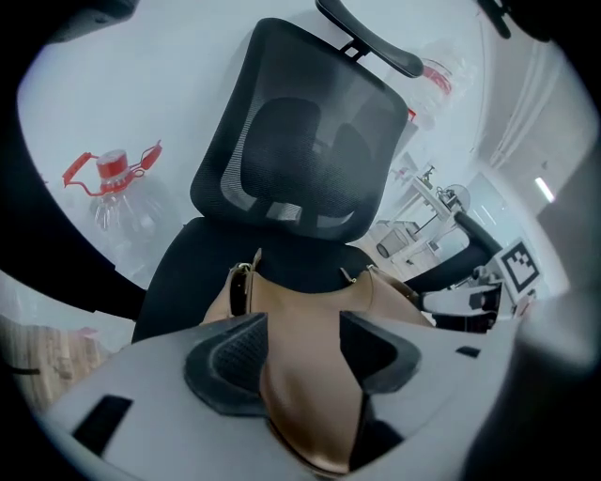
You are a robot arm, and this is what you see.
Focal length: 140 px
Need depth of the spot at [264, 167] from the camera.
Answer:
26.8 cm
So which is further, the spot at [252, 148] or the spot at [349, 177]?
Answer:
The spot at [349, 177]
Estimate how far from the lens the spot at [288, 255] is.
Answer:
29.6 cm
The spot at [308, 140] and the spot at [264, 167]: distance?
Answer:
11.4 cm
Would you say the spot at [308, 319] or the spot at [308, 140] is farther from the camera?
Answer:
The spot at [308, 140]
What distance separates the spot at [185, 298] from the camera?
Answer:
13.7 cm
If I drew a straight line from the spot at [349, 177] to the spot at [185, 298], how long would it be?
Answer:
40.7 cm
